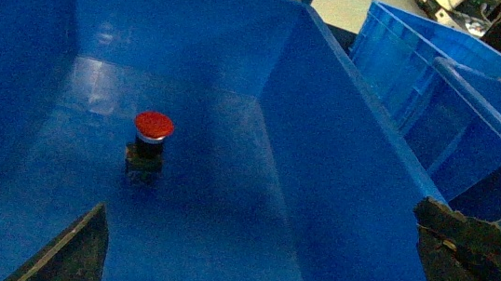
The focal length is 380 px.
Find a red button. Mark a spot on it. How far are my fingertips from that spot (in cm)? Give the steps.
Where the fingertips would meet: pixel (258, 225), depth: about 10.0 cm
Red button: pixel (153, 125), depth: about 37.5 cm
Ahead = object depth - fingertip depth = 37.5 - 10.0 = 27.5 cm
Right of the fingertips: about -8.1 cm
Down from the fingertips: about -3.8 cm
Total distance = sqrt(ahead^2 + right^2 + down^2) = sqrt(27.5^2 + (-8.1)^2 + (-3.8)^2) = 28.9 cm
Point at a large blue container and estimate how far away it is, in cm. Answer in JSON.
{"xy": [277, 215], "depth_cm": 44.4}
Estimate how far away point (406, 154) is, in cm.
29.7
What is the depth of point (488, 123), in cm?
46.0
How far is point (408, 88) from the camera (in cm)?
73.7
